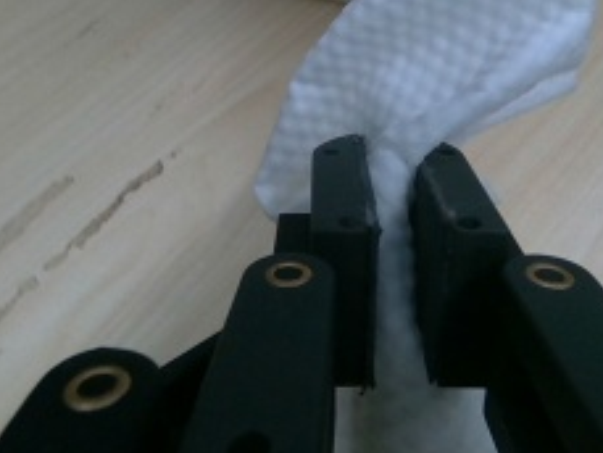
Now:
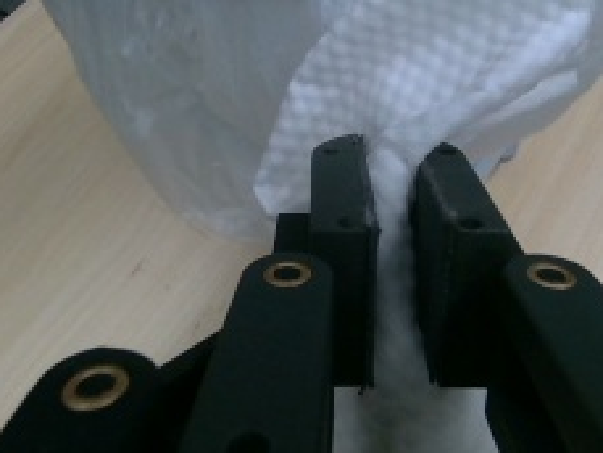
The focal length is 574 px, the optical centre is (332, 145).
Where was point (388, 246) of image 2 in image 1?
moved
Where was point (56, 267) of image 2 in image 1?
out of view
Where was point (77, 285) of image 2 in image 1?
[2, 39]
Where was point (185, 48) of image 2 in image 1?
out of view
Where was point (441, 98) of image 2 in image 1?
moved
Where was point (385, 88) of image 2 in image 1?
moved
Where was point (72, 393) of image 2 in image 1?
on the gripper
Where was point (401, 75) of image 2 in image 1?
moved
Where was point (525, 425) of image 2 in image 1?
on the gripper
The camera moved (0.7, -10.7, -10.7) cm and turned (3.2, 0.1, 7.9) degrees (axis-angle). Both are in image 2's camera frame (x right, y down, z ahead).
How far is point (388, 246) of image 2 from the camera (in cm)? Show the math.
Same point in image 1: it moved, so can't triangulate
Depth by eye ≈ 9.4 cm
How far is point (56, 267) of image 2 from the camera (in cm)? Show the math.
Same point in image 1: out of view, so can't triangulate
Depth by eye ≈ 38.6 cm
